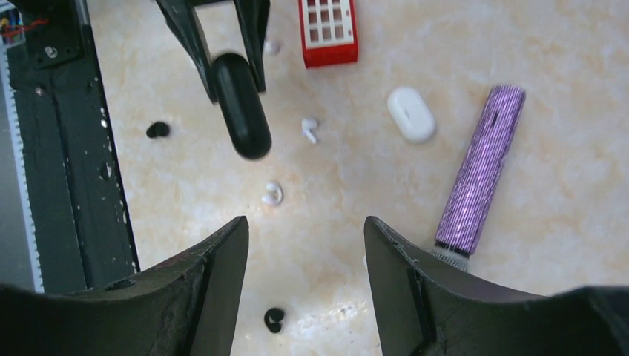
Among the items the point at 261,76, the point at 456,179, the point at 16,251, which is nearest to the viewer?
the point at 261,76

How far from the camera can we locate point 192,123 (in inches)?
15.73

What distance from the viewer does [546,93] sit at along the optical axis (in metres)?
0.37

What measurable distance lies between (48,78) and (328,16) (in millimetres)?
376

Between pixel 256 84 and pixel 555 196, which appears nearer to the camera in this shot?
pixel 256 84

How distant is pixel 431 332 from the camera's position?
0.07 meters

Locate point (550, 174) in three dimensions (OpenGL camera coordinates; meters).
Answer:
(0.264, 0.006, -0.355)

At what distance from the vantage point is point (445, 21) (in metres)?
0.39

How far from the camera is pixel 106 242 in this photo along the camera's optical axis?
0.39 m

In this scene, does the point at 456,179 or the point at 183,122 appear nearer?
the point at 456,179

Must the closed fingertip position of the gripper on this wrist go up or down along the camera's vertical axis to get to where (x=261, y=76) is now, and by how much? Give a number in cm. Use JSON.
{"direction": "up", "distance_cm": 8.5}

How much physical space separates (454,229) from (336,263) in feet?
0.43

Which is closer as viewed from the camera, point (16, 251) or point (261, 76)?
point (261, 76)

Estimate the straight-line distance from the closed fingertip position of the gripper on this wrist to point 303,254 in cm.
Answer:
22.8

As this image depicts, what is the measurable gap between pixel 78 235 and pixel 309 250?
11.28 inches

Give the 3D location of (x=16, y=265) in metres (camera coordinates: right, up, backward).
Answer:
(-0.368, -0.105, -0.391)

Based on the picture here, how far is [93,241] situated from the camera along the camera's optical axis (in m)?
0.39

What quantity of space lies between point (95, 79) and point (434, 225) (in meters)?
0.47

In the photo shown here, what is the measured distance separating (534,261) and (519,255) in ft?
0.05

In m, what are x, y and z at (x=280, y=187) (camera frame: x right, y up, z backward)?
(-0.041, -0.008, -0.378)

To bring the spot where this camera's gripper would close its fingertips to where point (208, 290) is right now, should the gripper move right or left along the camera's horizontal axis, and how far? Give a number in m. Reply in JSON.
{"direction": "left", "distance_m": 0.026}

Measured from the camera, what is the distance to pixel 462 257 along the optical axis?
312 millimetres

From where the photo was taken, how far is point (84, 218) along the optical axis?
1.293 ft

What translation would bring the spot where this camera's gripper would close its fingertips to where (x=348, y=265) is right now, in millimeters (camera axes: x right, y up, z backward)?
(42, -75, -213)

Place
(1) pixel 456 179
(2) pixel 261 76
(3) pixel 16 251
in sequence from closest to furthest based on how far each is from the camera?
(2) pixel 261 76, (1) pixel 456 179, (3) pixel 16 251

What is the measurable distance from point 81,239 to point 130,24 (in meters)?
0.29

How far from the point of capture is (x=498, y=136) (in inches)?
12.90
